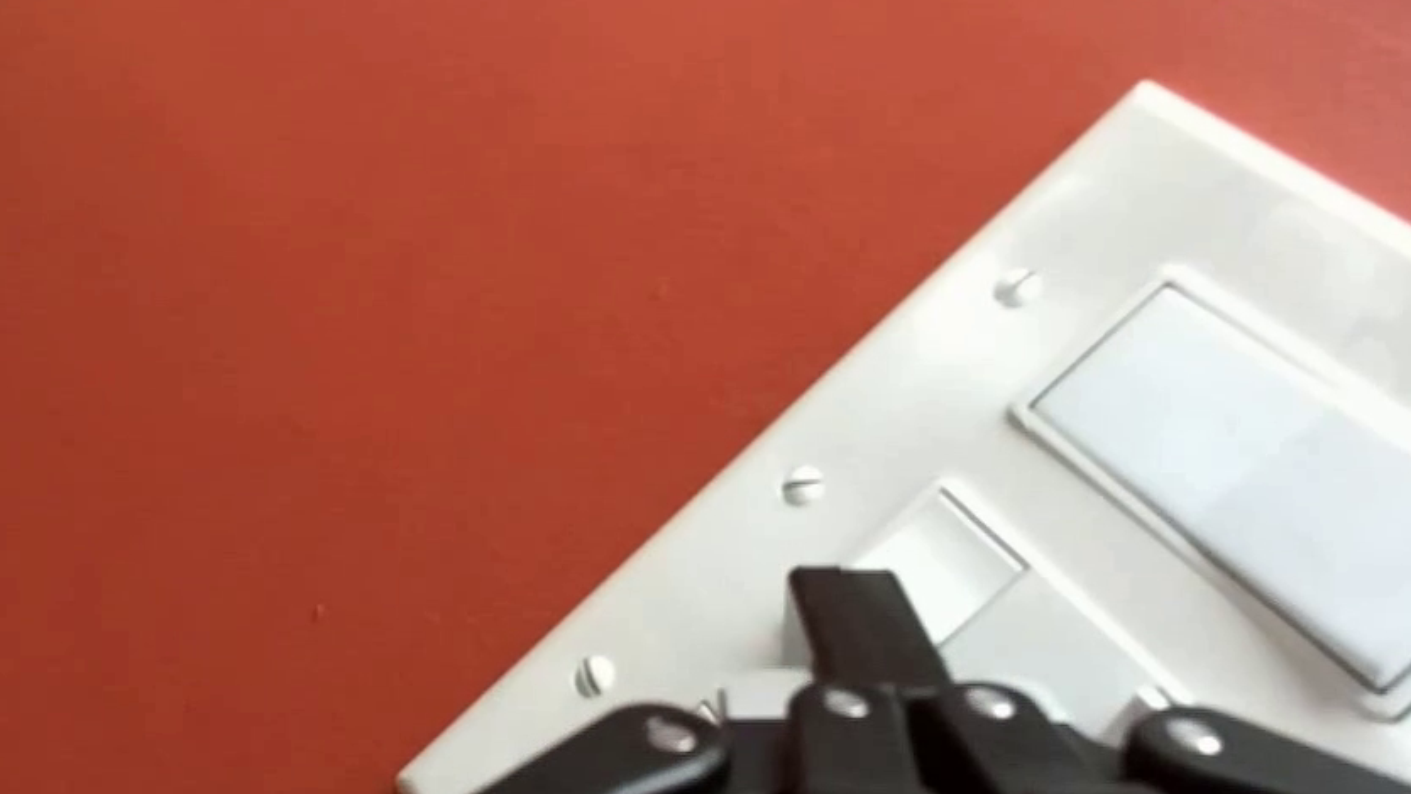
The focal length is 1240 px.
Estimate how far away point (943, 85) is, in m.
0.22
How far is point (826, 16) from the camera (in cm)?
23.7
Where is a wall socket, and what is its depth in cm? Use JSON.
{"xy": [1066, 510], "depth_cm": 17.5}
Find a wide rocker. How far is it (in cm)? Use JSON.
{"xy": [1291, 478], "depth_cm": 16.3}
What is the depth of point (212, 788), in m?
0.23
